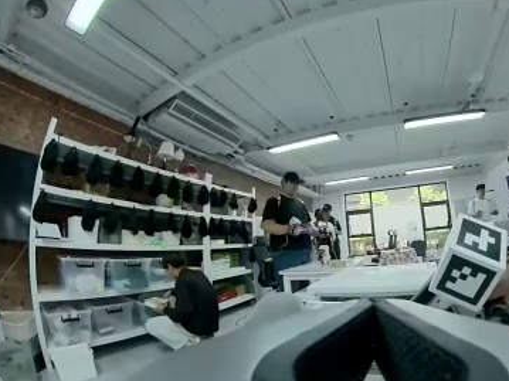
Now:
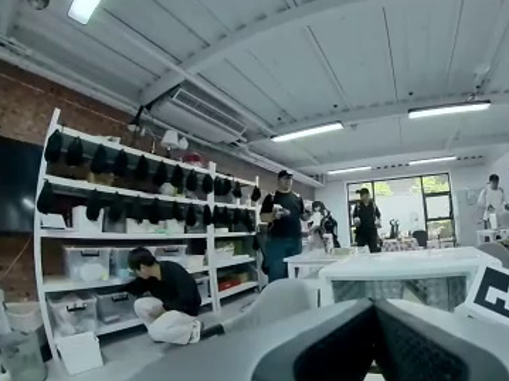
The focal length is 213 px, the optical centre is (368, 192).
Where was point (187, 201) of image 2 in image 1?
[183, 213]
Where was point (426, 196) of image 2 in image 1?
[423, 205]
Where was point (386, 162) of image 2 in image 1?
[383, 172]
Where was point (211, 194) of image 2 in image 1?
[207, 206]
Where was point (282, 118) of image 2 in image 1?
[279, 129]
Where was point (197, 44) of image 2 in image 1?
[193, 56]
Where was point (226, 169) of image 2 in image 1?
[222, 180]
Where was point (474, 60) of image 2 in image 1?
[468, 69]
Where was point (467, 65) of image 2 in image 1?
[461, 74]
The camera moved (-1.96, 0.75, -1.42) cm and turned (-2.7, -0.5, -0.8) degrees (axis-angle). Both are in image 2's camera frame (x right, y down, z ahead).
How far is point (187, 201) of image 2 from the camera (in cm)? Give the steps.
Match in image 1: (183, 213)
Lens distortion: too large to triangulate
Depth ≈ 217.4 cm
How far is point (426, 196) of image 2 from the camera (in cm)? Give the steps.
Match in image 1: (423, 205)
Lens distortion: small
With the camera's turn undone = (423, 205) rotated by (2.7, 0.5, 0.8) degrees = (425, 196)
Parallax in x = 425 - 426 = -1 px, too small to triangulate
Depth ≈ 491.6 cm
